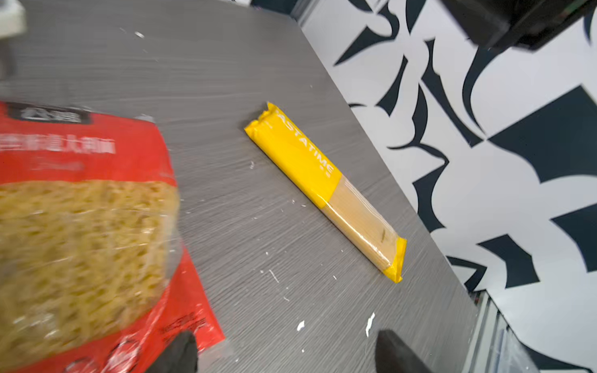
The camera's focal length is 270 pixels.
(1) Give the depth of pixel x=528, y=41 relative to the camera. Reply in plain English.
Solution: Roughly 17.4 centimetres from the viewpoint.
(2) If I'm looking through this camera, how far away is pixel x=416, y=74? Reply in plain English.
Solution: Roughly 59.2 centimetres.
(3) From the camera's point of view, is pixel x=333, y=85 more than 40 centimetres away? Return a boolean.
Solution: true
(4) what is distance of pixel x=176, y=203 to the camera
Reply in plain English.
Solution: Roughly 23.7 centimetres from the viewpoint.
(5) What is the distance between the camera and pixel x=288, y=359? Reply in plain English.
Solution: Maybe 26.5 centimetres.
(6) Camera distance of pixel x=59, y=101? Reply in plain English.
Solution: 24.1 centimetres, roughly.
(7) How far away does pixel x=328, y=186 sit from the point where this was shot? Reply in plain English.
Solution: Depth: 39.0 centimetres.
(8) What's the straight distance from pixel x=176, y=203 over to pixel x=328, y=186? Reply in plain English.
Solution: It comes to 21.6 centimetres.
